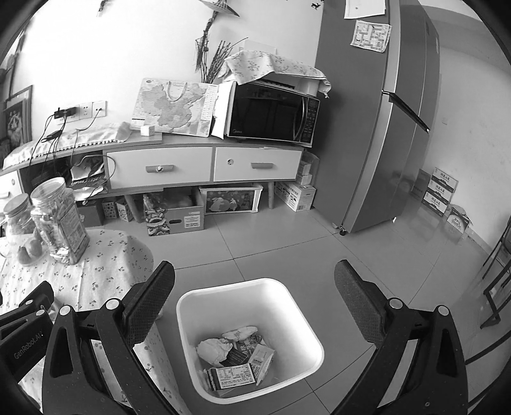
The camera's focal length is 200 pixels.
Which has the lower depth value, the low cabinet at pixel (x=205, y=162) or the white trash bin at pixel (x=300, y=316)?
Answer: the white trash bin
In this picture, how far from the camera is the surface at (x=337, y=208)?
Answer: 107.3cm
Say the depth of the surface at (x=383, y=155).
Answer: 79.9cm
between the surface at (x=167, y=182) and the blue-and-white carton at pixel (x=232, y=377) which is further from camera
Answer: the surface at (x=167, y=182)
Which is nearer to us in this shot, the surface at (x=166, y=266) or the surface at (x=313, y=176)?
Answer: the surface at (x=166, y=266)
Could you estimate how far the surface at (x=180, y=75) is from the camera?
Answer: 78.8cm
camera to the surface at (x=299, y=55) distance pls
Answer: 97.2cm
